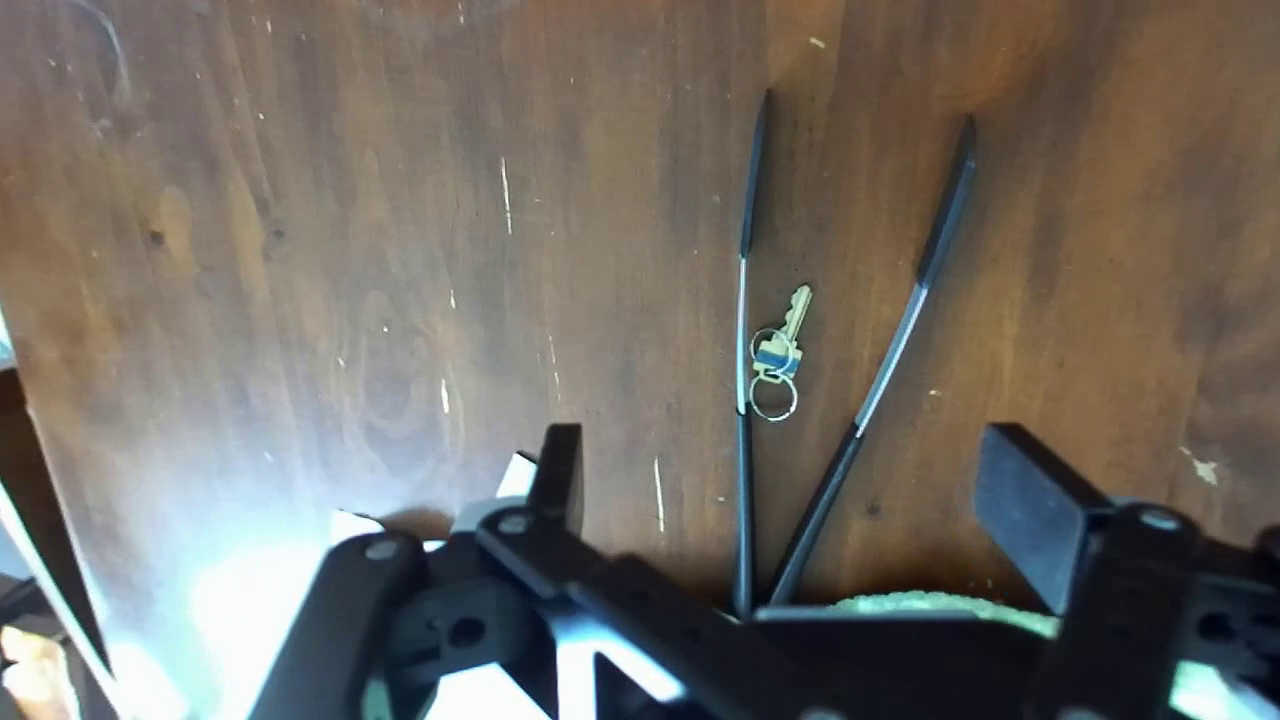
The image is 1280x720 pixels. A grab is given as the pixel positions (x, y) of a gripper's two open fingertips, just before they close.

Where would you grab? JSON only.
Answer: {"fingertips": [[898, 245], [962, 263]]}

